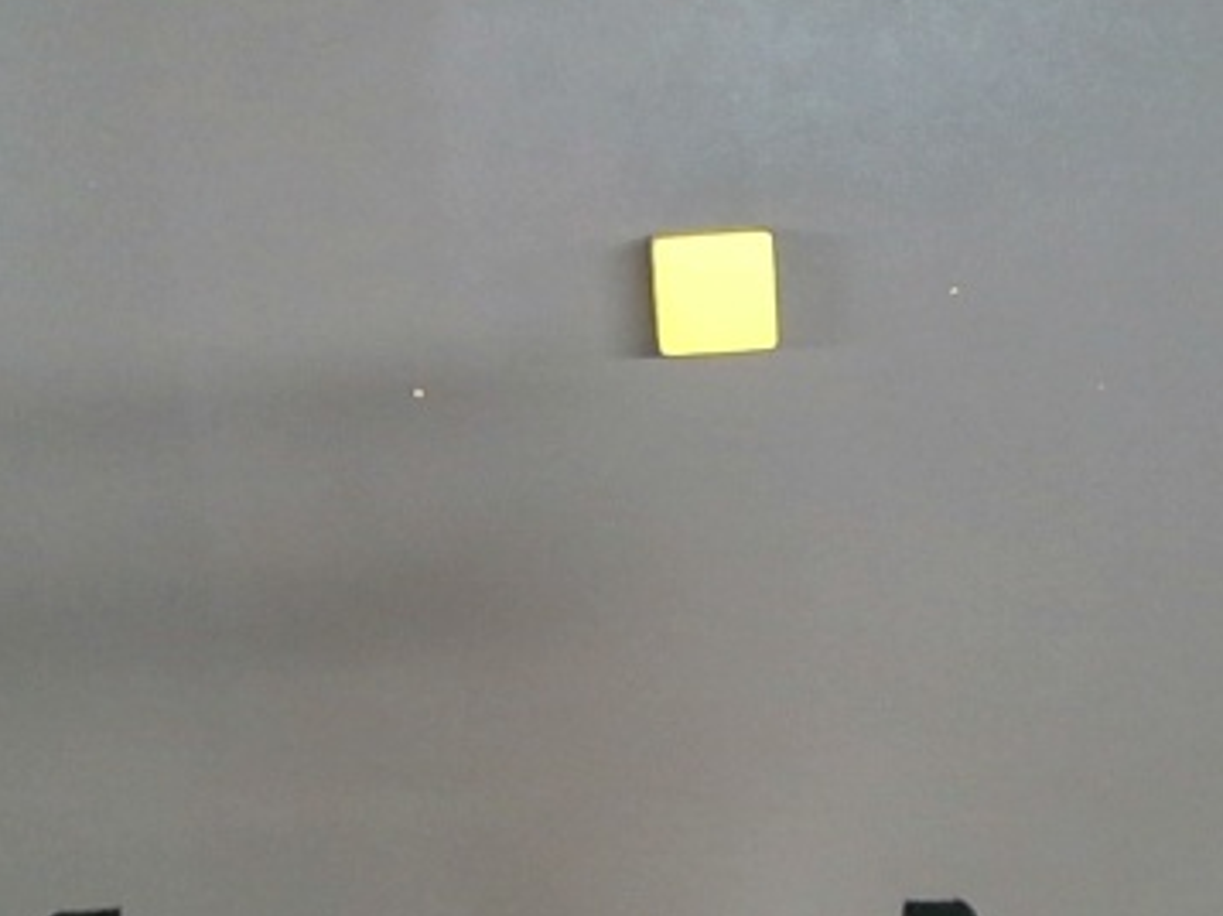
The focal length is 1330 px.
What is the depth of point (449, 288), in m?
0.59
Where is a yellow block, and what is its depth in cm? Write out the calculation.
Position in the image: (712, 275)
Edge pixels: (711, 232), (718, 352)
Size in pixels = √((718 - 711)² + (352 - 232)²) = 120 px
Real size ≈ 5.0 cm
Distance from the camera = focal length × real size / size in pixels = 1330 × 5.0 / 120 = 55.4 cm
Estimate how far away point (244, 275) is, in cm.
59.5
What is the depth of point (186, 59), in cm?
57.5
